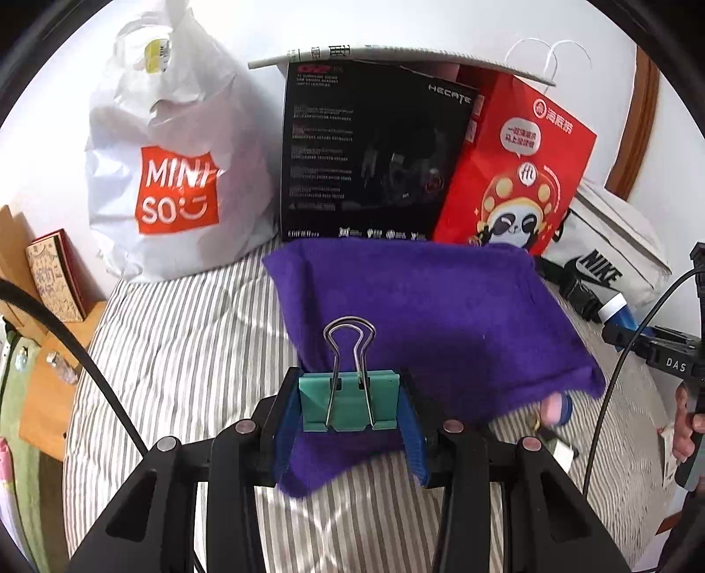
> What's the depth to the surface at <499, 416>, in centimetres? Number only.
20.9
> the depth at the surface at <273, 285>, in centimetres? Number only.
29.0
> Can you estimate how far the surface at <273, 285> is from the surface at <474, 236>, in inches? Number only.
10.8
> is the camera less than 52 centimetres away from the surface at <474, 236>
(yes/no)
yes
